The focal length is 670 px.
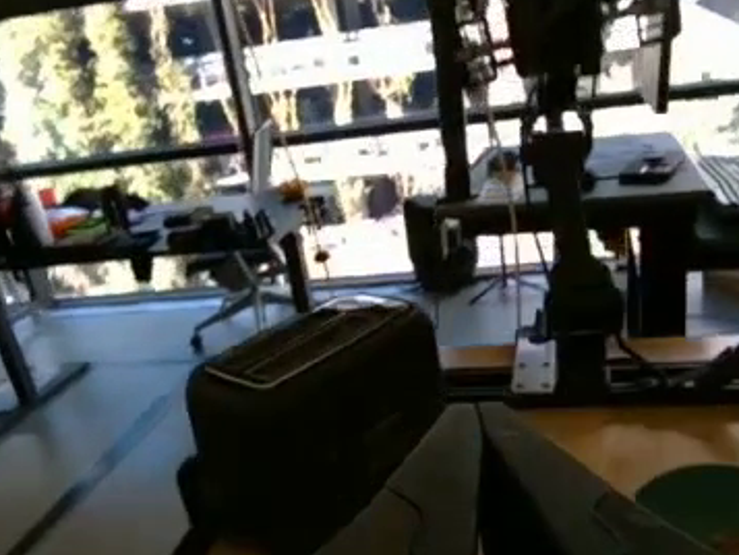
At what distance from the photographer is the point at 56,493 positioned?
2.275m

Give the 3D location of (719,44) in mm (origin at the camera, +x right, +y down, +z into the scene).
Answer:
(1616, -1074, 3035)

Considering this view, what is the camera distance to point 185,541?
25.83 inches

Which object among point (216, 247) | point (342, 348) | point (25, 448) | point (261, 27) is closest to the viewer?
point (342, 348)

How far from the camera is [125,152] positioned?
3.635 metres

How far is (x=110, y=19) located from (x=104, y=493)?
234.5cm

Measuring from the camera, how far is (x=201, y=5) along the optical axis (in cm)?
335.7

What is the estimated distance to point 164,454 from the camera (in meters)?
2.423

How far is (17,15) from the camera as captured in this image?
3420 mm

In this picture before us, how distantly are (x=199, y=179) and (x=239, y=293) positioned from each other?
2.076ft

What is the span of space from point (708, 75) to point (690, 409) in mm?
2845

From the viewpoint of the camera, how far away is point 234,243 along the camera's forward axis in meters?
2.103

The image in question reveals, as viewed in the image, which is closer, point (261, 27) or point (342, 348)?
point (342, 348)

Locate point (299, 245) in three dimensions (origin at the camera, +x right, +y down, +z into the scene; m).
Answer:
(-0.240, -0.108, 2.349)

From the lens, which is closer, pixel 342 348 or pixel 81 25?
pixel 342 348

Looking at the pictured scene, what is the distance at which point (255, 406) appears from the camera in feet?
1.819

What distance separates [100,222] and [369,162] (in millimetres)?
1469

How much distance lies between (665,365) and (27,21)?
11.960ft

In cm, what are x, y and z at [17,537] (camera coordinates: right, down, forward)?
(-108.5, 80.5, 208.1)

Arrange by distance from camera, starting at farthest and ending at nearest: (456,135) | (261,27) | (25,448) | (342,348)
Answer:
(261,27) → (25,448) → (456,135) → (342,348)

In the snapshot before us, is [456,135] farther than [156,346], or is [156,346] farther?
[156,346]

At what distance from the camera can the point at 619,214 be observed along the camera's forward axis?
106.9 cm

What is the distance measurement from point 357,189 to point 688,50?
1726 millimetres
